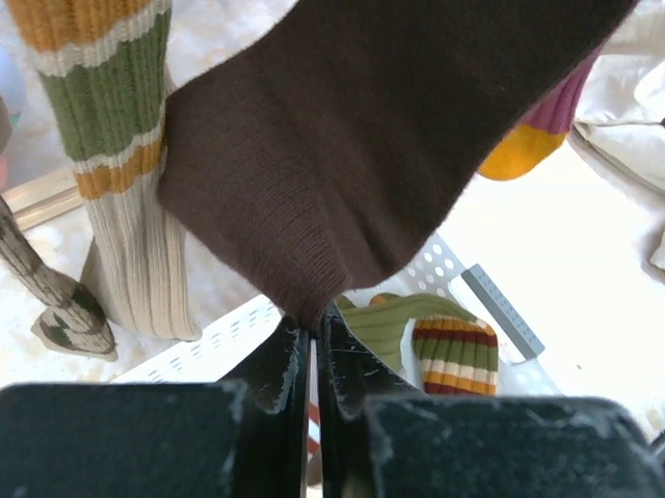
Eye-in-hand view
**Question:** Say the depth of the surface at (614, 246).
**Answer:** 49.7 centimetres

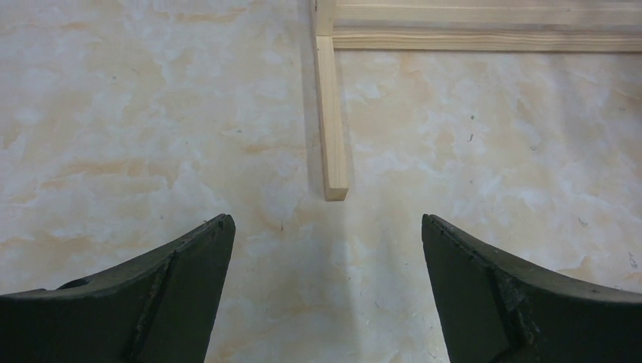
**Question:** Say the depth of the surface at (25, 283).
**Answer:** 18.2 centimetres

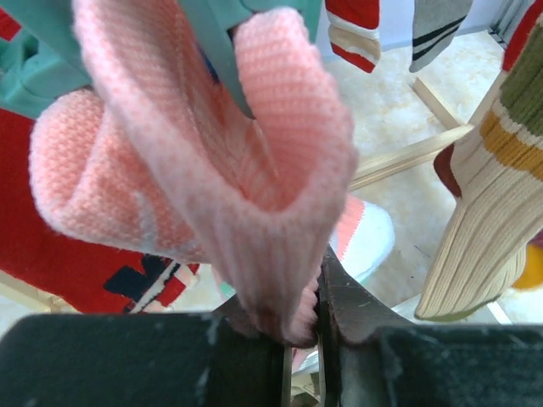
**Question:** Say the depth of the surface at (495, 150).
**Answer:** 19.6 centimetres

